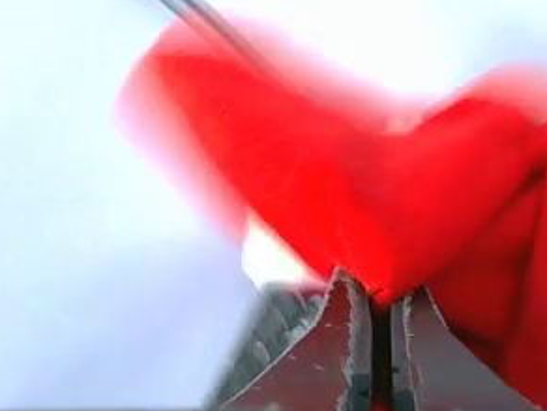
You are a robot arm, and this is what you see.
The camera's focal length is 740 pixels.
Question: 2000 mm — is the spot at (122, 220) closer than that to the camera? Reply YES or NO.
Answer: YES

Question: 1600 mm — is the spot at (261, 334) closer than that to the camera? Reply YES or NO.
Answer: YES

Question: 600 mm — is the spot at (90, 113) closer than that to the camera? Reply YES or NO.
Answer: NO

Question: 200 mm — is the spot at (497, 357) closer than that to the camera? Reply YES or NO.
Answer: YES

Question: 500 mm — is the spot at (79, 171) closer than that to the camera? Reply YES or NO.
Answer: NO

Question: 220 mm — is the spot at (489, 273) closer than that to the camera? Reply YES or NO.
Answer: YES

